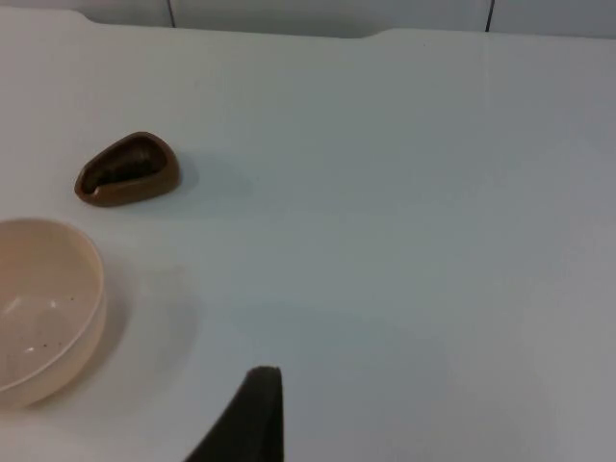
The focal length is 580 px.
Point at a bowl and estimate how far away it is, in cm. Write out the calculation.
Location: (52, 278)
Edges: (52, 221), (52, 393)
Span in the image = 393 - 221 = 172 px
Actual span ≈ 12.8 cm
Depth = focal length * actual span / span in the image = 580 * 12.8 / 172 = 43.2 cm
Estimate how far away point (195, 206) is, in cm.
54.0
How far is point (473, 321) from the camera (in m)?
0.448
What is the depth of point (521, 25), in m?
0.711
